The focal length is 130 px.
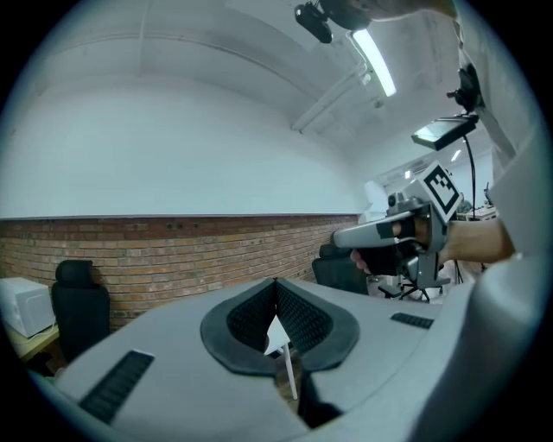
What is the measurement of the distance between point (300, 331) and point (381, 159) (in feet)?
11.123

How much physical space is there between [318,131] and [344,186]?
118.7cm

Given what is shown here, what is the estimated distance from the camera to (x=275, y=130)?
1433 millimetres

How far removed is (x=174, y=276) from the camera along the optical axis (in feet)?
2.331

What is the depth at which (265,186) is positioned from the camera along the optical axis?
3.760 feet

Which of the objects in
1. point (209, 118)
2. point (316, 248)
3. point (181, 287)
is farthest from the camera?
point (316, 248)

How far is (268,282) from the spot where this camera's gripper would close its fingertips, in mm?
18

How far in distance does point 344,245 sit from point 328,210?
1658 millimetres

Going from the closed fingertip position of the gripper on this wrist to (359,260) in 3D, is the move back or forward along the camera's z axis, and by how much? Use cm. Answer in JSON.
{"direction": "forward", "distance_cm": 7.7}

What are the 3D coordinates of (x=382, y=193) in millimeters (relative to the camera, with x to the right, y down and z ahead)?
(4157, -979, 4186)

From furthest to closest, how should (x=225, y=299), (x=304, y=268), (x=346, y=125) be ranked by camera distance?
(x=346, y=125), (x=304, y=268), (x=225, y=299)

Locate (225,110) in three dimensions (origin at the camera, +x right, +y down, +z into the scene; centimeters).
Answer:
(-50.4, -112.2, 106.3)

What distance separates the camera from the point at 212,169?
2.900 feet

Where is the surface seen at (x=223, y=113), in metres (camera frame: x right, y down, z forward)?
(-0.512, -1.049, 1.036)

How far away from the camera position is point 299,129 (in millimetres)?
1788

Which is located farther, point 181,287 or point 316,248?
point 316,248

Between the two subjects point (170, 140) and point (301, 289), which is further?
point (170, 140)

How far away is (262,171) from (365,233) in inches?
45.18

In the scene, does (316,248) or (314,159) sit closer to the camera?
(316,248)

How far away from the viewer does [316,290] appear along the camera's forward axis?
86 mm

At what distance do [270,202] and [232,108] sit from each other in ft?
3.691

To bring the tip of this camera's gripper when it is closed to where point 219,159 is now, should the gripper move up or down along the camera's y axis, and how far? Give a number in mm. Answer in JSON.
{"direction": "up", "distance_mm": 527}

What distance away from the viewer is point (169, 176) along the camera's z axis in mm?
696

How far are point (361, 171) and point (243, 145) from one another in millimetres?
2734

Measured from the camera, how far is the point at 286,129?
1584 mm

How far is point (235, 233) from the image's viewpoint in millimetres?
1035

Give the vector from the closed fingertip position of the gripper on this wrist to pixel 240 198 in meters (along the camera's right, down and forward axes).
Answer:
(-0.272, -0.207, 0.867)
